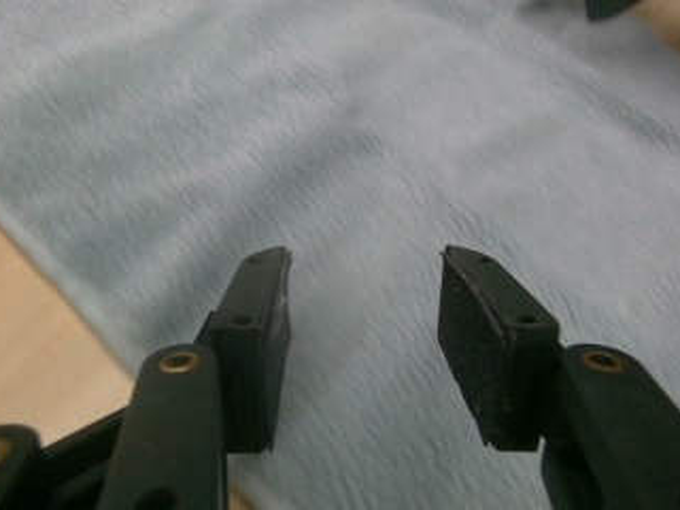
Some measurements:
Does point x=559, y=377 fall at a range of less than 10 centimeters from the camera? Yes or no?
yes
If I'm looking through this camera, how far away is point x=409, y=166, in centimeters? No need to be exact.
I'd say 19 centimeters.
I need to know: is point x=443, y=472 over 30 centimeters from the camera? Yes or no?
no
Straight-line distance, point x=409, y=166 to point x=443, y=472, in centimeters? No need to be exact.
approx 11 centimeters
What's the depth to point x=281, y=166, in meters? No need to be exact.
Maybe 0.17 meters.
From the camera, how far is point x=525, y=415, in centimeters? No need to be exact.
Close to 8 centimeters.
